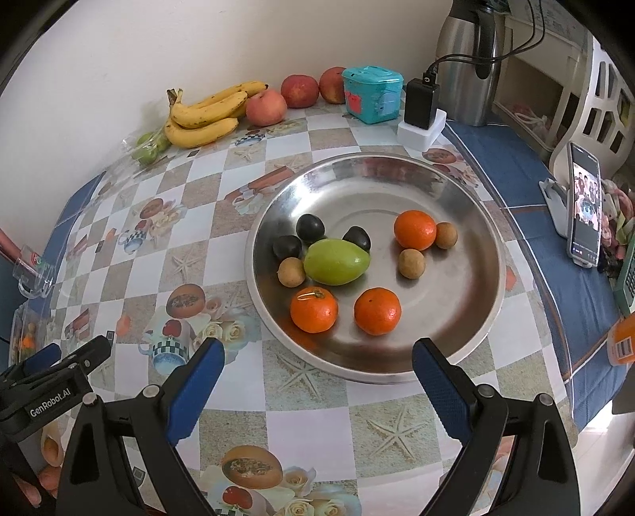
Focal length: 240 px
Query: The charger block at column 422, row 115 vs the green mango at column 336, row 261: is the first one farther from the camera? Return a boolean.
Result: true
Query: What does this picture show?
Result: A two-jawed gripper is held over a table with a checkered, fruit-patterned cover, where a round metal dish holds several fruits, with bananas, other red fruits and a teal container behind it.
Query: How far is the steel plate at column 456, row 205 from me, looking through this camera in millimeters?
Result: 220 millimetres
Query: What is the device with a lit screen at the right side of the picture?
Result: It is a smartphone propped upright on a stand.
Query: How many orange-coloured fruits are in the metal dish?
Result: Three orange fruits.
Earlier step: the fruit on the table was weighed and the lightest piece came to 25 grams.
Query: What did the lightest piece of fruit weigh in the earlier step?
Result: The lightest piece weighed 25 grams.
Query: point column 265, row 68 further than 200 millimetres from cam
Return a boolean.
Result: true
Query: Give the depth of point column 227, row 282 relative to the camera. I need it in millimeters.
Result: 235 millimetres
